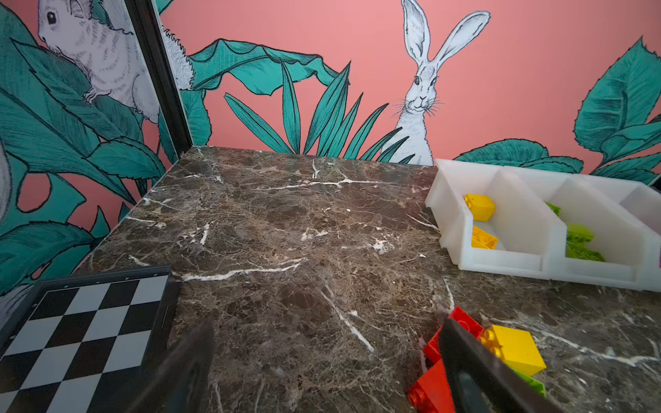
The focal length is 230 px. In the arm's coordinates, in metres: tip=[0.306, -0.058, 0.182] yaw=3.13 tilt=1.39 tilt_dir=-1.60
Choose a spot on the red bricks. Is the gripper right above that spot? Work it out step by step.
Red bricks: pixel (434, 386)
Where the gripper would land: below the image
Error right in the image ≈ 0.109 m
Error up in the image ≈ 0.022 m
Image right, in the arm's axes = (cos(yaw), sin(yaw)) = (cos(3.13), sin(3.13)) = (-1.000, 0.012)
Image up, in the arm's axes = (-sin(yaw), cos(yaw)) = (-0.012, -1.000)
Move = error right · image right + error up · image up = 0.109 · (-1.000, 0.012) + 0.022 · (-0.012, -1.000) = (-0.109, -0.021) m
Goal = tip + move = (0.306, -0.058) + (-0.109, -0.021) = (0.197, -0.079) m
Length of the move = √((-0.109)² + (-0.021)²) = 0.111 m
Lined up (within 0.02 m)? 0.111 ≥ 0.02, so no
